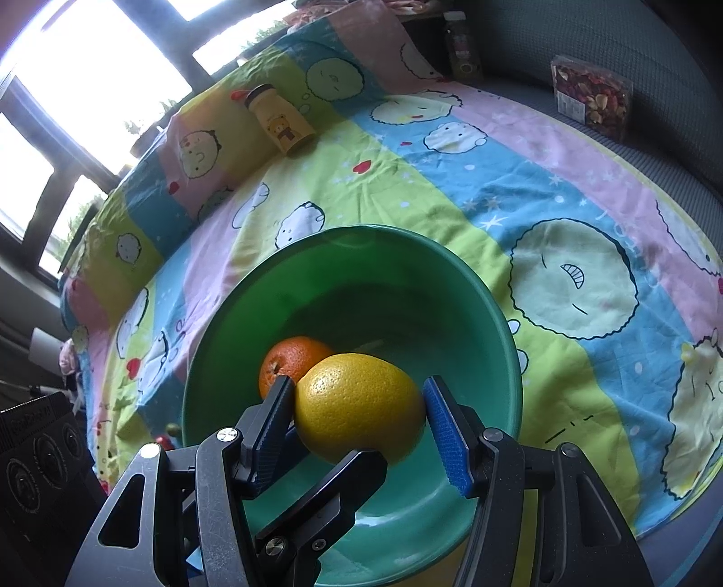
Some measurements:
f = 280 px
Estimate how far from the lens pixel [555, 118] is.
~25.8 centimetres

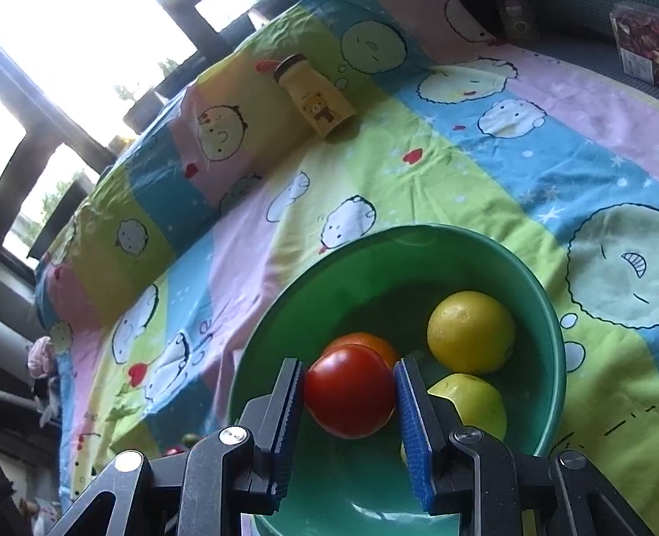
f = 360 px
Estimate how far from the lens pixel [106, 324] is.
~65.1 centimetres

